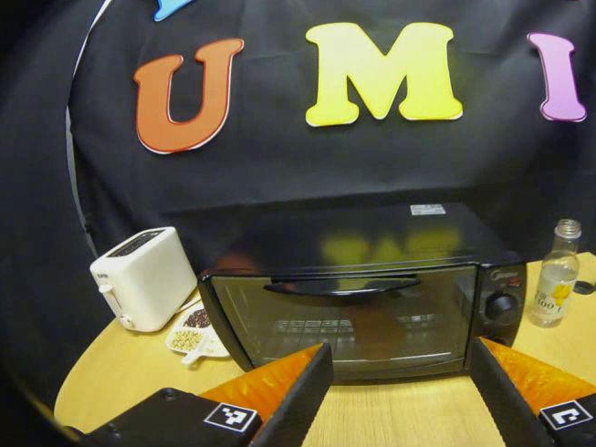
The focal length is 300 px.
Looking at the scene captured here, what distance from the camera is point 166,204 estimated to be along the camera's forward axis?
676 millimetres

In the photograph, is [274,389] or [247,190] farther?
[247,190]

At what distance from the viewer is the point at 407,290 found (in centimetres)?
23.7

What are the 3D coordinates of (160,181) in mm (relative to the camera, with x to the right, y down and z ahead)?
(-355, -113, 664)

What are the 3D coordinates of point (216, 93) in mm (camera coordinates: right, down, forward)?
(-215, -327, 600)

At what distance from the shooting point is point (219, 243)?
2.223 feet

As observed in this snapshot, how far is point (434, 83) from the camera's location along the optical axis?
512 millimetres

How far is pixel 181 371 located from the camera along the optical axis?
1.245 feet

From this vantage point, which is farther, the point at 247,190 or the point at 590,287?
the point at 247,190

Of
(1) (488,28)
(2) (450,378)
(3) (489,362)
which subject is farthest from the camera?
(1) (488,28)

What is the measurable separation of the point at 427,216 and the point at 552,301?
231 mm

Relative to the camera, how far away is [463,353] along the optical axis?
0.254 meters

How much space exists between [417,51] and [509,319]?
24.50 inches

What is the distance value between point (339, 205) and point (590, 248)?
74.5cm

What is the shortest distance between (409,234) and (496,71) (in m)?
0.545

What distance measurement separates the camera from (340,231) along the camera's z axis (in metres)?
0.335

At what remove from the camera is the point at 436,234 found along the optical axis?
0.279m

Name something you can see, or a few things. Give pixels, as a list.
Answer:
- oven [361, 302]
